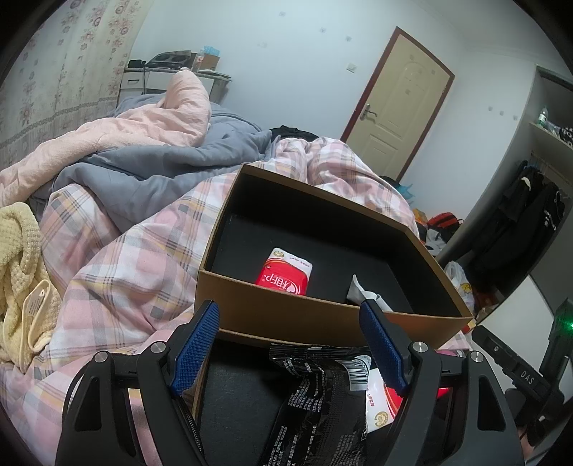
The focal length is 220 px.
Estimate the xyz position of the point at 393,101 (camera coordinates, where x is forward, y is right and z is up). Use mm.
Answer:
(1728, 1070, 1436)

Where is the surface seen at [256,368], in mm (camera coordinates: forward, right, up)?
(158, -27, -103)

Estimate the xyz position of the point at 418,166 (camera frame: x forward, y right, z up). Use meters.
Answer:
(2.069, 1.458, 0.854)

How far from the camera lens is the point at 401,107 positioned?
176.9cm

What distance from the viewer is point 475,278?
104.5cm

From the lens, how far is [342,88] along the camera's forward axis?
167.5cm

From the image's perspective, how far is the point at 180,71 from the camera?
15.70 inches

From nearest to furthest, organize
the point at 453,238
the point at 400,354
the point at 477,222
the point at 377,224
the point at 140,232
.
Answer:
the point at 400,354, the point at 140,232, the point at 377,224, the point at 477,222, the point at 453,238

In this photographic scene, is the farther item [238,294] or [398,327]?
[238,294]

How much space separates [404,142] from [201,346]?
2.62 m

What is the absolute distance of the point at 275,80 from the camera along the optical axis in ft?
5.22

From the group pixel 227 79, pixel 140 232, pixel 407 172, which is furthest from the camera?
pixel 407 172

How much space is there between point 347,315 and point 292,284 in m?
0.08

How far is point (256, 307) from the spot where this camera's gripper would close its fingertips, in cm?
2.2

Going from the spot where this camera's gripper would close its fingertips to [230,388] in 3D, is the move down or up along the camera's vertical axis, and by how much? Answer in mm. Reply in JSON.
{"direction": "down", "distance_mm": 78}

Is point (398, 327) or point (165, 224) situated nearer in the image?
point (398, 327)

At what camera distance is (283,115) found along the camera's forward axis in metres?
1.83

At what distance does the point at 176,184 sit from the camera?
1.031 feet

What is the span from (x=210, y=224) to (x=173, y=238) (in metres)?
0.07

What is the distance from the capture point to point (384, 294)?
31.6 centimetres

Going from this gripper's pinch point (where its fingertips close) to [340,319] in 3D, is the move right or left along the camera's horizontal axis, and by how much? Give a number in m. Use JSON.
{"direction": "right", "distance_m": 0.037}

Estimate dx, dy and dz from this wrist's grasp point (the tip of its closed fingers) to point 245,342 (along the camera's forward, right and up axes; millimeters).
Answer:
(30, -34, -45)

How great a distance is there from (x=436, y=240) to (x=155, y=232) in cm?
168.4

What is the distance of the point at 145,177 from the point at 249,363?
30.6 cm

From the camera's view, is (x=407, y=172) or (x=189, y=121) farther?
(x=407, y=172)

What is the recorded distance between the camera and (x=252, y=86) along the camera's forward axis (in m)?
1.61

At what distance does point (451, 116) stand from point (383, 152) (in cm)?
95.3
